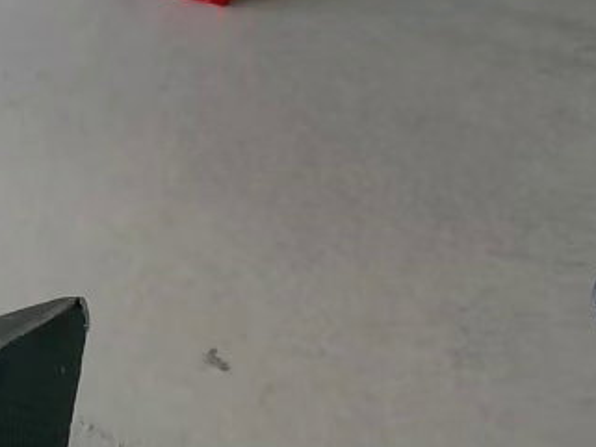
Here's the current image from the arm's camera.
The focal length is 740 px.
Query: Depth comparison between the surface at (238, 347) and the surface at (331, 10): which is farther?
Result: surface at (331, 10)
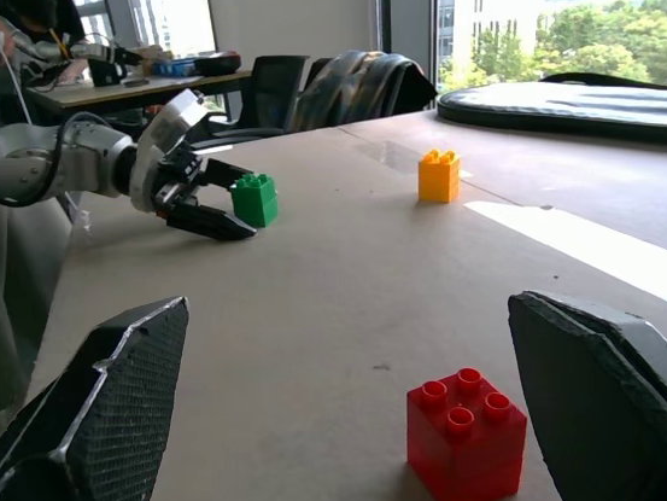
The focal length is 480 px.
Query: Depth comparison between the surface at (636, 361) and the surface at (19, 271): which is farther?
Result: surface at (19, 271)
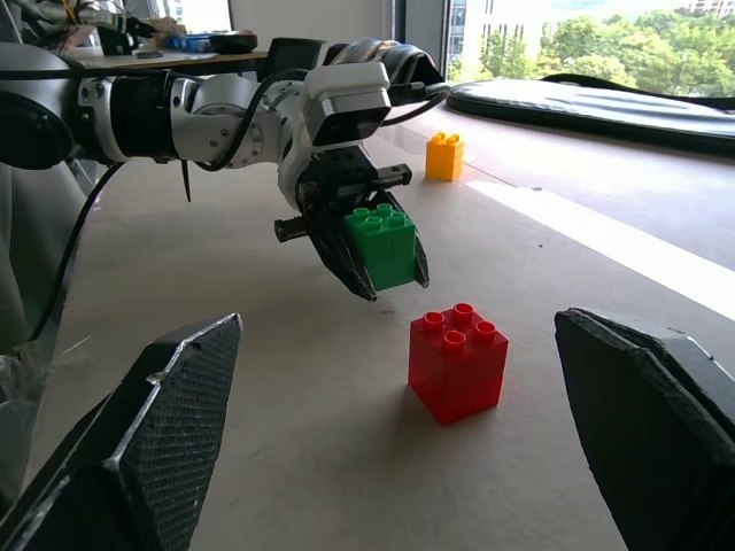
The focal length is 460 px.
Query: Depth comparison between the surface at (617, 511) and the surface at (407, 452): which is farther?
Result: surface at (407, 452)
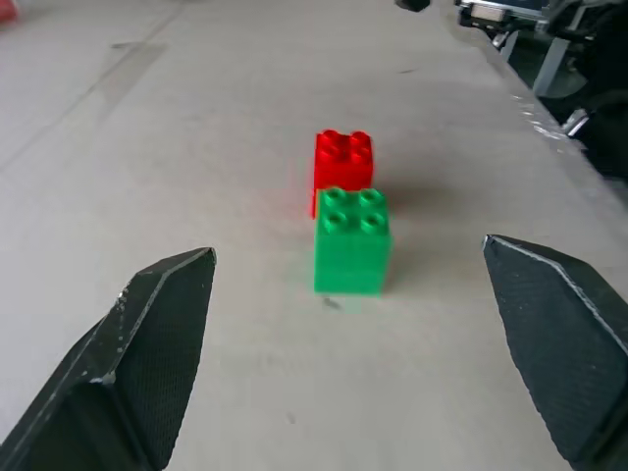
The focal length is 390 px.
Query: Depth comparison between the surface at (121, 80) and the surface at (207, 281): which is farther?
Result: surface at (121, 80)
